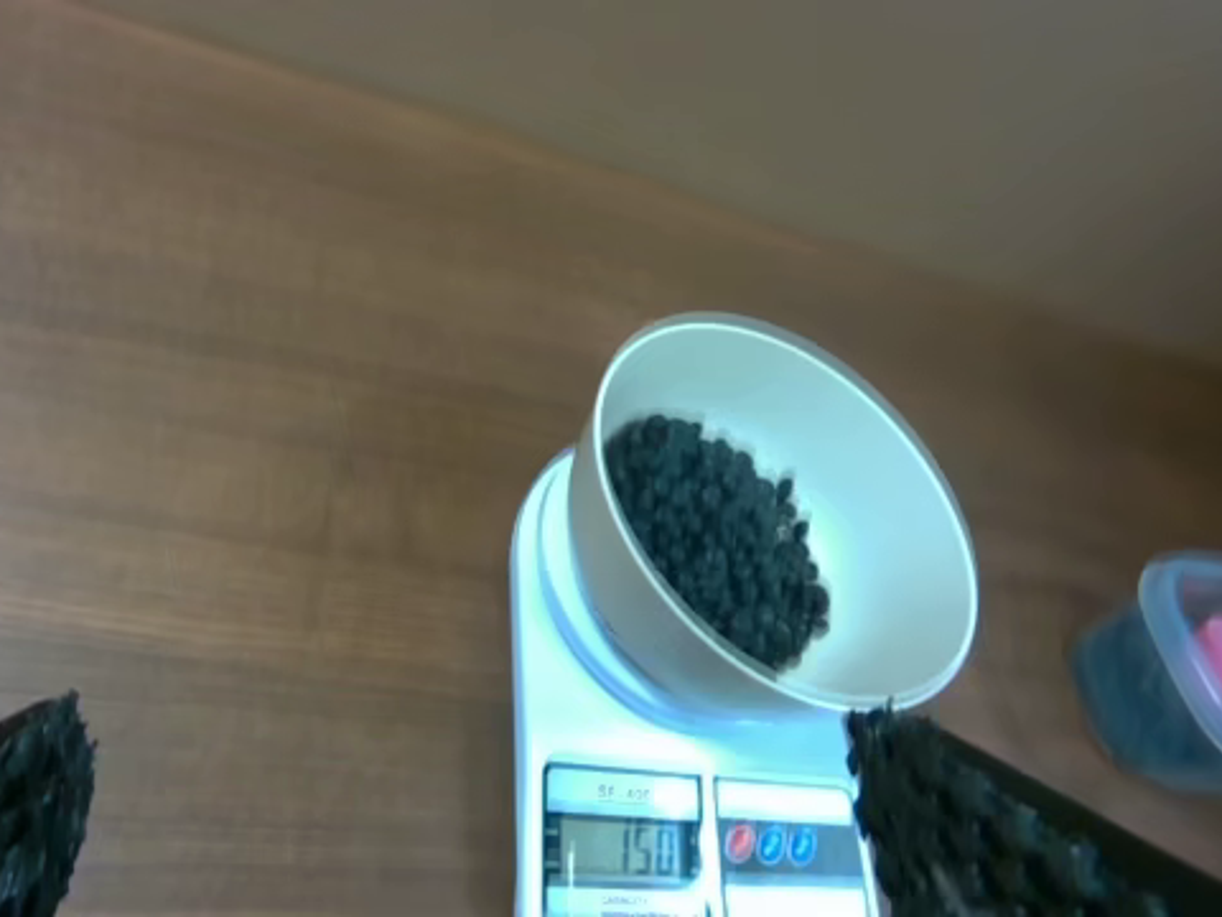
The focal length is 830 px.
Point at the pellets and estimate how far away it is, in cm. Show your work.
Pixel: (721, 533)
Endpoints: (629, 422), (820, 633)
Apparent size = √((820 − 629)² + (633 − 422)²) = 285 px
Actual size ≈ 12.3 cm
Distance from the camera = focal length × actual size ÷ apparent size = 830 × 12.3 ÷ 285 = 35.8 cm
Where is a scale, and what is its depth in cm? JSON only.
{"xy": [658, 841], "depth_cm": 30.8}
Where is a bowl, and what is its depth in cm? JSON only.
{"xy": [874, 510], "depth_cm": 36.6}
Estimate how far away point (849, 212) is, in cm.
61.6
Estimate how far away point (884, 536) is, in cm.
36.2
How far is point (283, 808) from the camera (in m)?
0.287
